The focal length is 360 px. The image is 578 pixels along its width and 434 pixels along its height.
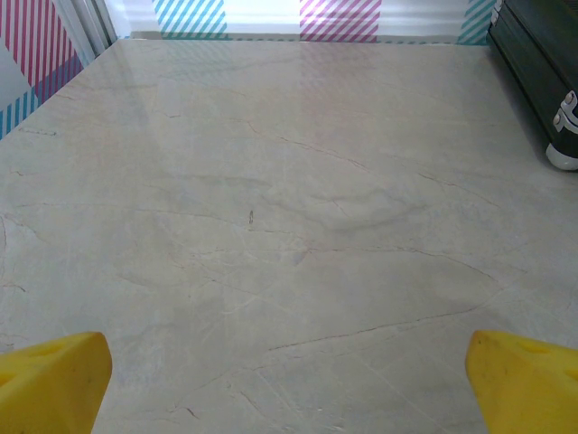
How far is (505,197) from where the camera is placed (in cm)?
21.5

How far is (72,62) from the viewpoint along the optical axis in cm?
42.6

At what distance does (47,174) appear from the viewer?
0.823 ft

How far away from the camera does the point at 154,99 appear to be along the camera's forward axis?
316 mm

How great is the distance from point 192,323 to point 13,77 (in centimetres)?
35.2

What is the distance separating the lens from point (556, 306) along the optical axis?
16.6cm

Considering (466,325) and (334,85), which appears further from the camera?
(334,85)

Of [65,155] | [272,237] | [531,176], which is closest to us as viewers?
[272,237]

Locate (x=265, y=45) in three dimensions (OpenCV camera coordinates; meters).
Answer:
(-0.021, -0.189, 0.387)

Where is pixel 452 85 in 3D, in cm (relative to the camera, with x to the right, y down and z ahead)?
(14.8, -11.6, 30.8)

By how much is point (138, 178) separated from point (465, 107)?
25.8cm

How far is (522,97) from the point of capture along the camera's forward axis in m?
0.291

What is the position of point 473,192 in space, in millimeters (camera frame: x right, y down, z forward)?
(118, -16, 219)

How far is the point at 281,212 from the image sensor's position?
0.704 ft

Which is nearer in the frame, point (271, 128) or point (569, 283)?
point (569, 283)

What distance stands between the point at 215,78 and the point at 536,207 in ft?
0.929

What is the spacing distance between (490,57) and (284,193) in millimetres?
270

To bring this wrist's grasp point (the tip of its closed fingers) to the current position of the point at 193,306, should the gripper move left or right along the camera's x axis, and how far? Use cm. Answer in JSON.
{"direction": "left", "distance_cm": 4.5}

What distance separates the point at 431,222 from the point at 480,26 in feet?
0.951

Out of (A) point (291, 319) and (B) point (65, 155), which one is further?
(B) point (65, 155)

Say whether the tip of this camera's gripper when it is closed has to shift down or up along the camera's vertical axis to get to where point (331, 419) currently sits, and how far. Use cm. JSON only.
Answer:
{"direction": "down", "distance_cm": 4.4}

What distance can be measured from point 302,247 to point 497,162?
0.150 m

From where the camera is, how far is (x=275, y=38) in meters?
0.417

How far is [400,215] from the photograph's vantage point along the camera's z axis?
8.23 inches

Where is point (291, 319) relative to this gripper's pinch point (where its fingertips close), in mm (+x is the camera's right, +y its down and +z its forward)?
(3, 13, 75)

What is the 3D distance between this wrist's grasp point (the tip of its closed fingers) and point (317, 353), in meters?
0.070

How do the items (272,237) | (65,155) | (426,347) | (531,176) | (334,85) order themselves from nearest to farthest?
(426,347) < (272,237) < (531,176) < (65,155) < (334,85)
